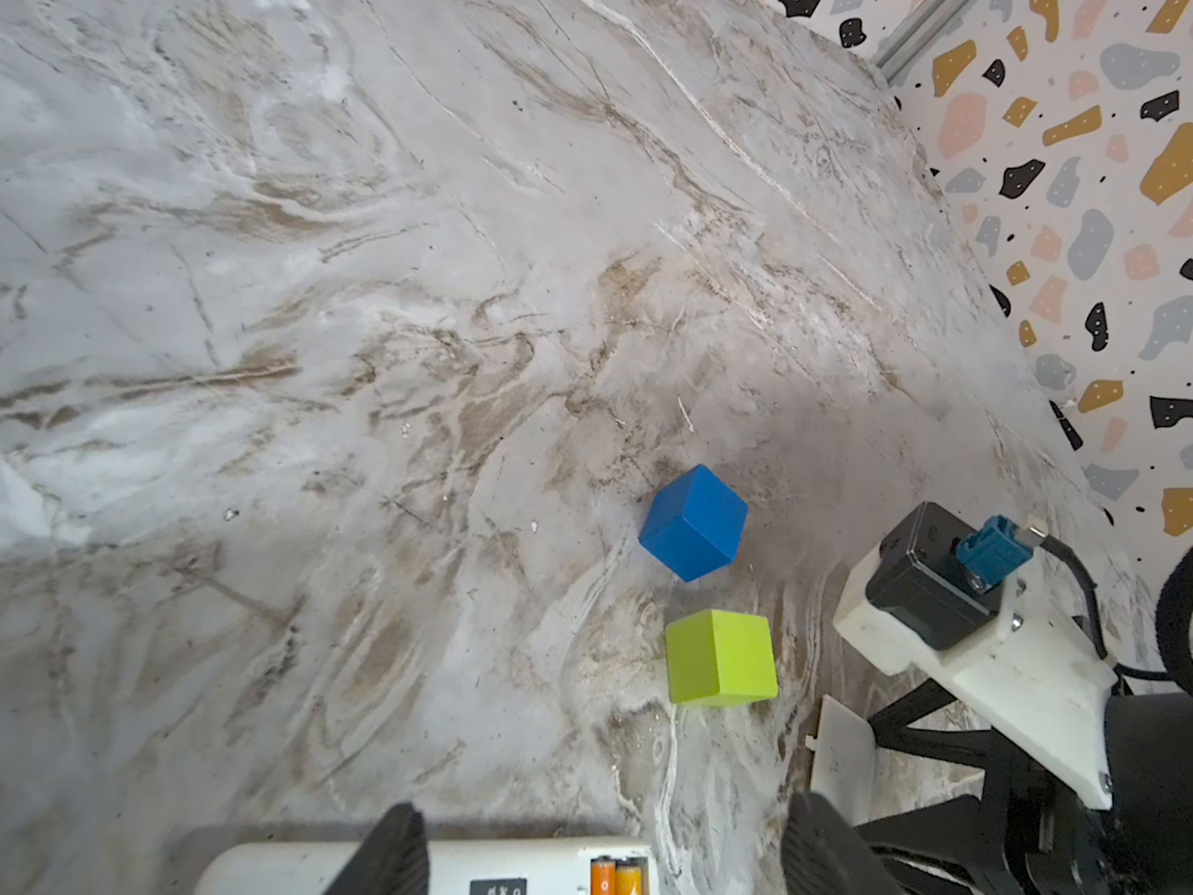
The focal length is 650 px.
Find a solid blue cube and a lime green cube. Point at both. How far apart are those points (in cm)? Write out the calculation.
Solid blue cube: pixel (697, 514), depth ≈ 26.3 cm
Lime green cube: pixel (723, 671), depth ≈ 23.9 cm
Difference in the image plane ≈ 5.2 cm
Depth difference = 26.3 - 23.9 = 2.4 cm
Distance = sqrt(difference in the image plane^2 + depth difference^2) = sqrt(5.2^2 + 2.4^2) = 5.7 cm
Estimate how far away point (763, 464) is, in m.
0.348
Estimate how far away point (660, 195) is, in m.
0.392
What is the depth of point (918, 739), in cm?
30.1
